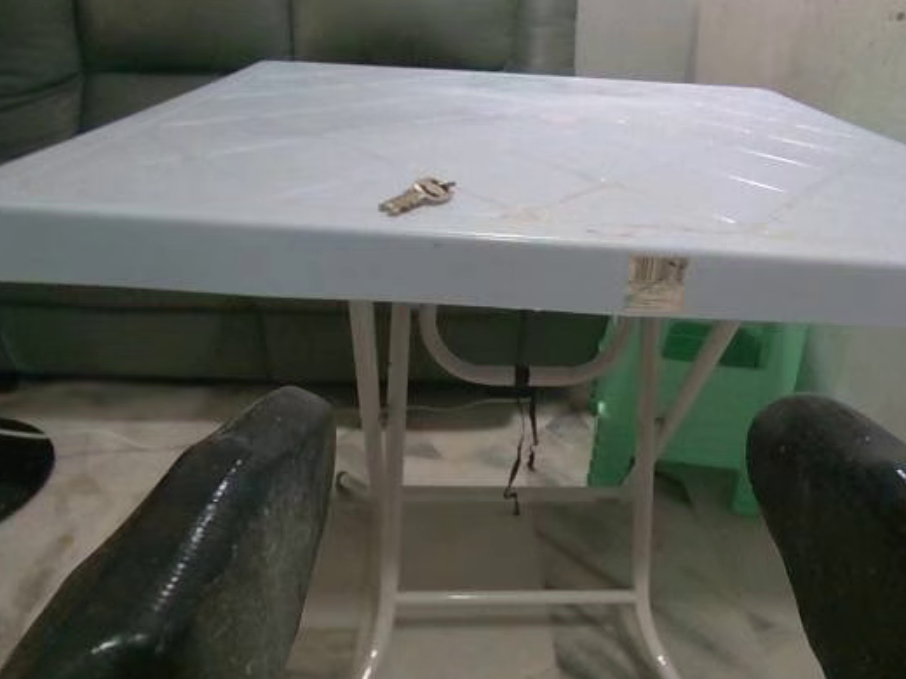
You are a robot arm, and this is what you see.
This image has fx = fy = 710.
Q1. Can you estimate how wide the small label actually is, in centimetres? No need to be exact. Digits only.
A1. 3

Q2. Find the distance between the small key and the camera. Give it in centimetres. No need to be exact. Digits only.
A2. 42

